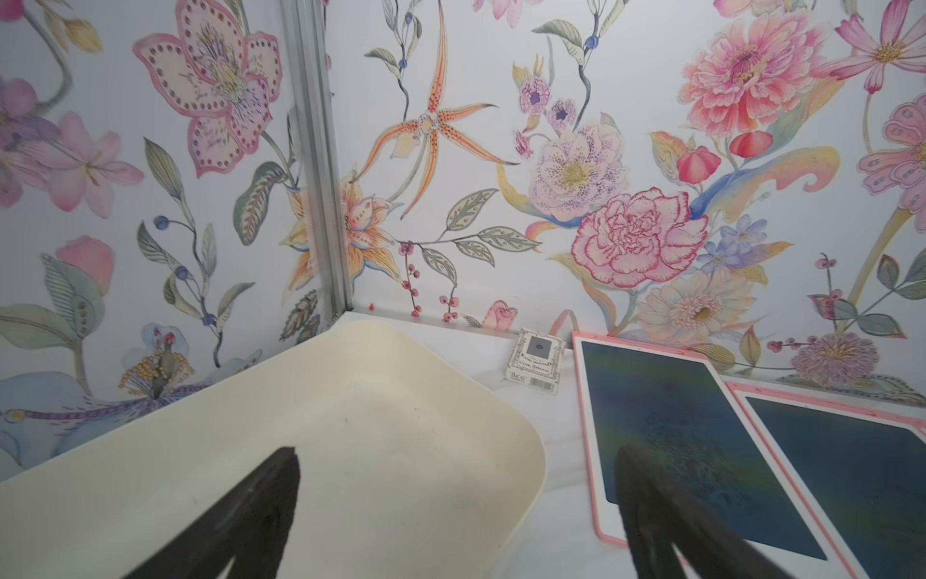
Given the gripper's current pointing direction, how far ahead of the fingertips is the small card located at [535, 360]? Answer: 0.270 meters
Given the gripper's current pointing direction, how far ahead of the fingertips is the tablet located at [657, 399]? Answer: 0.228 meters
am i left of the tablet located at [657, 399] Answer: yes
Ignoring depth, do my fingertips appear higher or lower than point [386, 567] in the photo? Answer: higher
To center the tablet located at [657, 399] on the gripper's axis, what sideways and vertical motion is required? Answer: 0.241 meters right, 0.207 meters down
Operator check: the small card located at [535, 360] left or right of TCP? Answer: right
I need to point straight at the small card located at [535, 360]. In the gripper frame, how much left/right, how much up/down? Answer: 0.099 meters right, 0.185 meters down
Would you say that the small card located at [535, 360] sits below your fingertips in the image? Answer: no
